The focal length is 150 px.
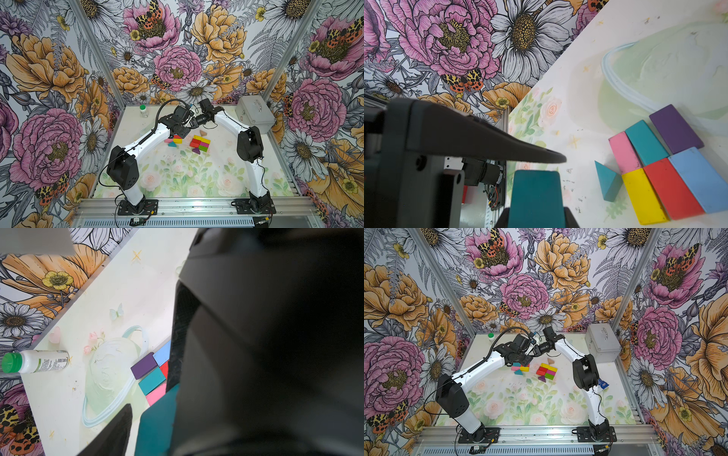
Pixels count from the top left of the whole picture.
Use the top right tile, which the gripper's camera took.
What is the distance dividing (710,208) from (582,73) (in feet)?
1.064

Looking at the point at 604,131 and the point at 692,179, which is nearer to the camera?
the point at 692,179

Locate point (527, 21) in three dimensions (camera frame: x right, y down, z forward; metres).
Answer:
(-0.060, -0.269, 0.499)

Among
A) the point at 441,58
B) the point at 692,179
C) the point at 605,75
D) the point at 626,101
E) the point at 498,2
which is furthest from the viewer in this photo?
the point at 441,58

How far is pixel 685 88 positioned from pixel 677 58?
5.4 cm

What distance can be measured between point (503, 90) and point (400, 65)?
0.373m

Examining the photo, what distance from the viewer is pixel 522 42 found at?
1.761 feet

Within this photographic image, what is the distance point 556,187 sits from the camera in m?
0.088

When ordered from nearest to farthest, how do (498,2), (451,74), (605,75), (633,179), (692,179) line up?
(692,179) → (633,179) → (605,75) → (498,2) → (451,74)

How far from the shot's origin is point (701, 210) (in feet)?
0.530

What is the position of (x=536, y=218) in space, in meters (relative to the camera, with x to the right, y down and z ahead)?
(-0.005, 0.050, 0.074)

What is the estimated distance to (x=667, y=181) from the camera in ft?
0.616

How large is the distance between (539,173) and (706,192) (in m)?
0.189

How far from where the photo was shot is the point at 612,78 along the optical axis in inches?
13.14

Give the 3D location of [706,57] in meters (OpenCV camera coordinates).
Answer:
(0.219, -0.070, 0.232)

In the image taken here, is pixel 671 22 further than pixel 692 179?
Yes

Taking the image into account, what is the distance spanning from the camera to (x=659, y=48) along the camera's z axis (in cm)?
28.7

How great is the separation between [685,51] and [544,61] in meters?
0.413

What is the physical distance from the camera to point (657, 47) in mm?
290

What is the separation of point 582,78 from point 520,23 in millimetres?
269

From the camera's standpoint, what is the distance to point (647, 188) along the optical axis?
0.651 feet

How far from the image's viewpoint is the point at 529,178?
0.294 feet

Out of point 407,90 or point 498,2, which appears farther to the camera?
point 407,90
